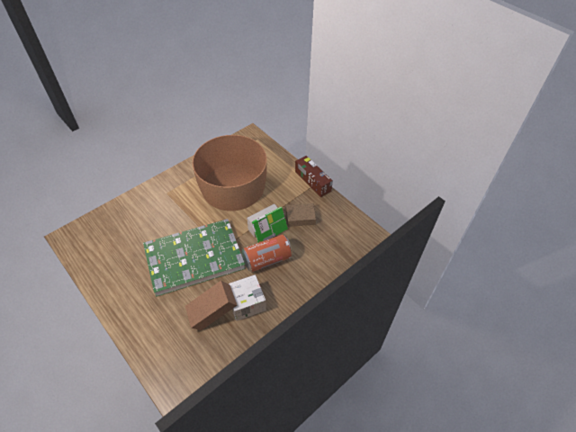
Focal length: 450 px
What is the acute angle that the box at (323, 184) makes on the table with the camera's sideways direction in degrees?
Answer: approximately 54 degrees
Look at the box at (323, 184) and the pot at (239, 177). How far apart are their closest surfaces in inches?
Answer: approximately 3.8 in
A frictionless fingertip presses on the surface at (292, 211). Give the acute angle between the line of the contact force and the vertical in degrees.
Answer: approximately 0 degrees
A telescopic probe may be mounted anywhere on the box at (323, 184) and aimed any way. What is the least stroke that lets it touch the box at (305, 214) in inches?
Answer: approximately 1.9 in
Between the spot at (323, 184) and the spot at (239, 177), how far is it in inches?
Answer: approximately 10.5 in
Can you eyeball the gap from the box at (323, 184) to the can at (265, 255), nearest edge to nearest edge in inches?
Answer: approximately 7.9 in
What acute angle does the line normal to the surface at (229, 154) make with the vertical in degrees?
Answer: approximately 83 degrees
